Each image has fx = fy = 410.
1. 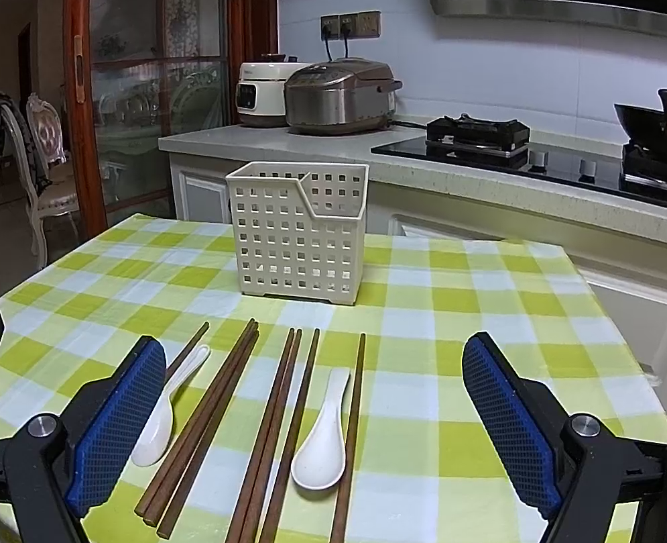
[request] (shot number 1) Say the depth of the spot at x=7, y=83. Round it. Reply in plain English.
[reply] The depth at the spot at x=7, y=83 is 364 cm.
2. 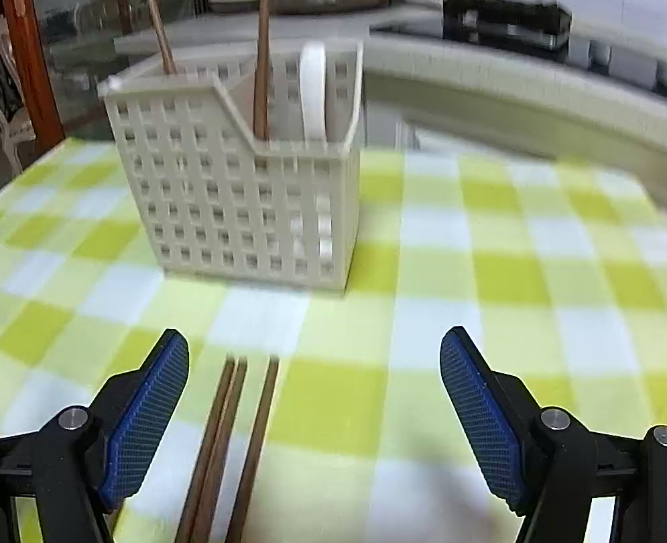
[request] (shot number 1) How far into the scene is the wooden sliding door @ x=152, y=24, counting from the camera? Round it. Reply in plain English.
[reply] The distance from the camera to the wooden sliding door @ x=152, y=24 is 119 cm.
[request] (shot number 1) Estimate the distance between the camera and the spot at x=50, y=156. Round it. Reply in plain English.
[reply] Measured from the camera, the spot at x=50, y=156 is 265 cm away.
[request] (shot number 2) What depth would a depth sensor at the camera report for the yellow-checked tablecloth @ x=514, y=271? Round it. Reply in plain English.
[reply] The yellow-checked tablecloth @ x=514, y=271 sits 29 cm from the camera.
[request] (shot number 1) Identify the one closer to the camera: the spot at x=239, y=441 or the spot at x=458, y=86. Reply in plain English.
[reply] Between the spot at x=239, y=441 and the spot at x=458, y=86, the lens is nearest to the spot at x=239, y=441.
